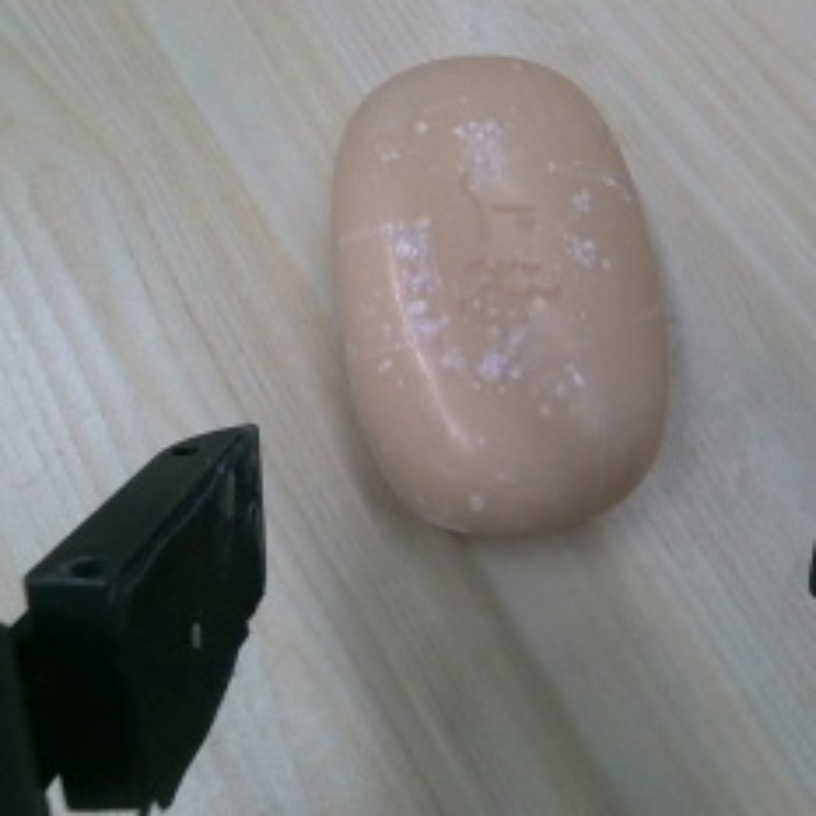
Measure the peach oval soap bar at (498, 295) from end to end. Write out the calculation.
Physical size: about 9.0 cm
Edges: (467, 56), (531, 535)
Apparent size = sqrt((531 - 467)^2 + (535 - 56)^2) = 483 px
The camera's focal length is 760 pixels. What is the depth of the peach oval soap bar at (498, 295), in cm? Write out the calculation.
Depth = focal length * physical size / apparent size = 760 * 9.0 / 483 = 14.2 cm
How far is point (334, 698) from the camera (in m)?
0.14
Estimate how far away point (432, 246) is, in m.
0.13
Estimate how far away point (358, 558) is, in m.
0.15
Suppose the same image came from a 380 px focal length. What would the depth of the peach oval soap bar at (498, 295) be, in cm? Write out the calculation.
Depth = focal length * physical size / apparent size = 380 * 9.0 / 483 = 7.1 cm
